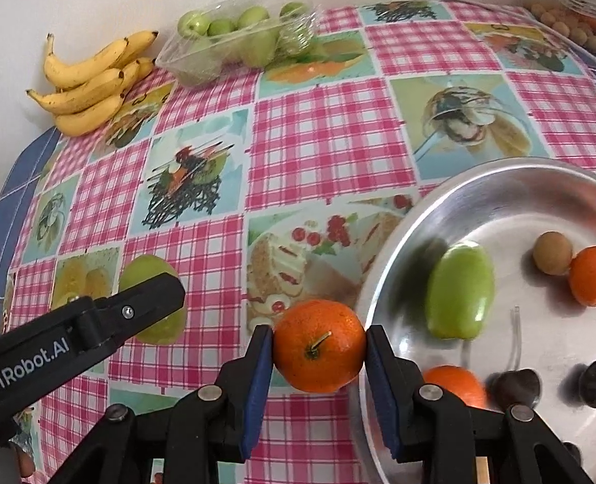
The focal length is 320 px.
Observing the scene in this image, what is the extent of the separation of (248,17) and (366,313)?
372 millimetres

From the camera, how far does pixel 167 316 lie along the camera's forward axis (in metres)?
0.134

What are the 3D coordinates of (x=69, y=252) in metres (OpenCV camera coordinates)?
(-0.250, 0.009, 0.276)

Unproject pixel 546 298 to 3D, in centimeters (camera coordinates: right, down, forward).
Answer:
(14.8, 3.3, 14.2)

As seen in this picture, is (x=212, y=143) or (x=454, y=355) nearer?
(x=454, y=355)

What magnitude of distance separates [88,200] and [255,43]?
0.253 meters

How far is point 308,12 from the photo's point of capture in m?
0.256

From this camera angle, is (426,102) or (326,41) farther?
(326,41)

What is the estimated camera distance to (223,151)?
0.263 m

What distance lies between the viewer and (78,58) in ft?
1.194

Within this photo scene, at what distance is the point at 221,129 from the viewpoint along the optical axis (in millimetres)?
276

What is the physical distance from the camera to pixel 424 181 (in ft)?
0.646

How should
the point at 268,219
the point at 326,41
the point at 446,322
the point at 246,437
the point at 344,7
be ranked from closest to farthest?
the point at 246,437 < the point at 446,322 < the point at 268,219 < the point at 326,41 < the point at 344,7

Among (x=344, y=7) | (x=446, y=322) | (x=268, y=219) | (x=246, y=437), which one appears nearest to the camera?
(x=246, y=437)

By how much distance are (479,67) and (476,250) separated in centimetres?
21.1

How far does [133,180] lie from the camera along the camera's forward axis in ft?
0.941

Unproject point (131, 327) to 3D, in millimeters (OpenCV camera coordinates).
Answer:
(-66, 33, 107)

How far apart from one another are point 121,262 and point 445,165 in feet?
0.894

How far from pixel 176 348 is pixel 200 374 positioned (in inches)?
1.06

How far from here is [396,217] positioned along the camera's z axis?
19.2 centimetres

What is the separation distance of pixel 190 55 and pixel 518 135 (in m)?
0.317

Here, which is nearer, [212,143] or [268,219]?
[268,219]

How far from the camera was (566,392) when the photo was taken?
0.375ft
